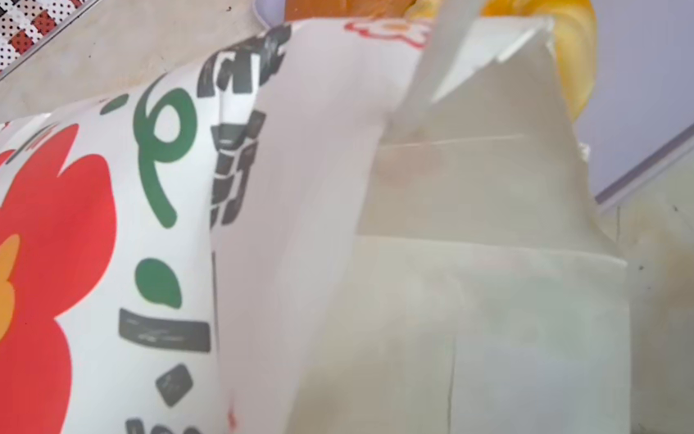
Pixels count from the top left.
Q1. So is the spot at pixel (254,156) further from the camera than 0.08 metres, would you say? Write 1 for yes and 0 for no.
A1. 1

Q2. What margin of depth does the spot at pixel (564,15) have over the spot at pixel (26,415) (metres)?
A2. 0.146

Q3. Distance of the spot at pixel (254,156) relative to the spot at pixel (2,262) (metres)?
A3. 0.082

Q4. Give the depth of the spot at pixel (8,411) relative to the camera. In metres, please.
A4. 0.116

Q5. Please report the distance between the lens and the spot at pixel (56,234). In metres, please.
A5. 0.131

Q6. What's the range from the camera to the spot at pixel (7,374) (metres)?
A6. 0.120

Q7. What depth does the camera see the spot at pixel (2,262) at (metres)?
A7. 0.136

